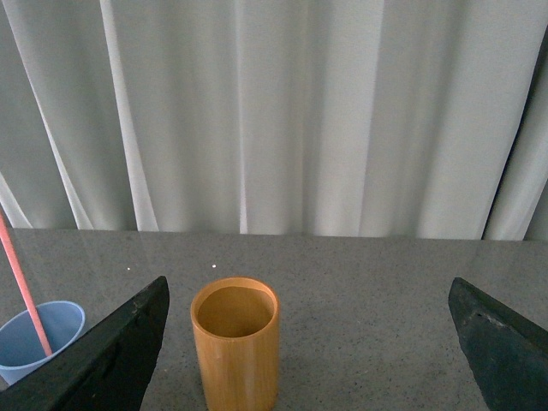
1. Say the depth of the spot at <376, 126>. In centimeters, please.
~52.6 cm
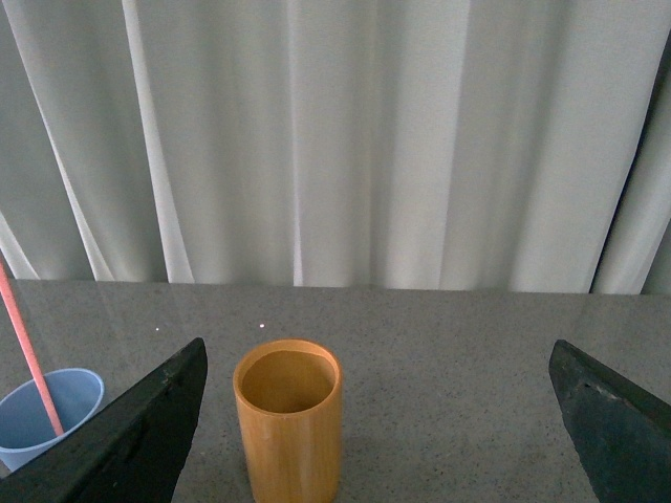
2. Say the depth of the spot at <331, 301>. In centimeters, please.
~61.5 cm
